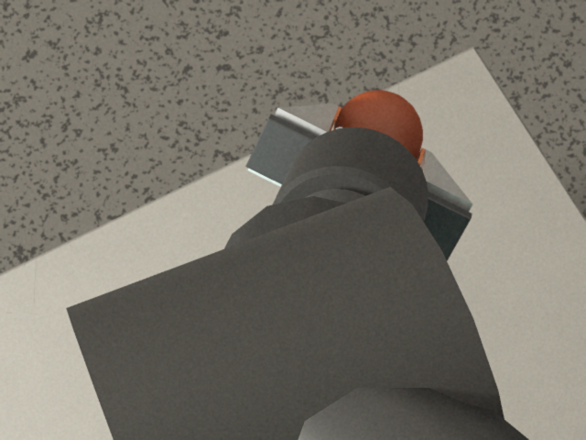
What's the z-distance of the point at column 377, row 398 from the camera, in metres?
0.438m
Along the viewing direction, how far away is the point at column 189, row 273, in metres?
0.469m
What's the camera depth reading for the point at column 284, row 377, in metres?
0.438m
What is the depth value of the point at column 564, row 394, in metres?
0.928m
